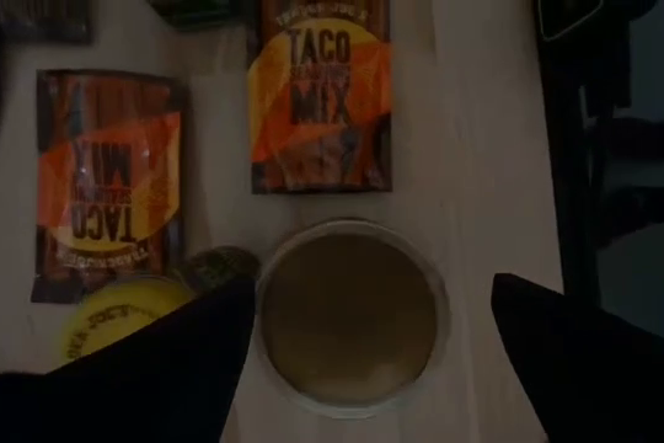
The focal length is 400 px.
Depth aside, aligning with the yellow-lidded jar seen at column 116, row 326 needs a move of 8 cm left and 1 cm down.
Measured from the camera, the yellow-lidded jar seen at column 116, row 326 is 11 cm away.
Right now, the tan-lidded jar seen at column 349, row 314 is 1 cm from the gripper tips.
